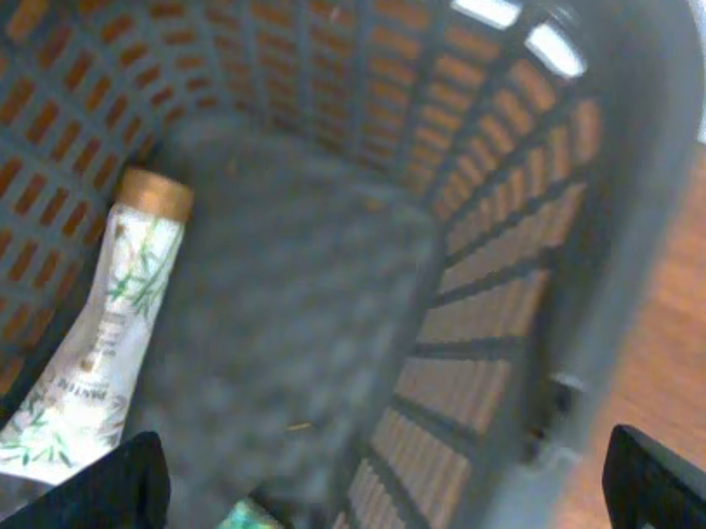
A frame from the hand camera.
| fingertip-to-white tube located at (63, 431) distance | 33.0 cm |
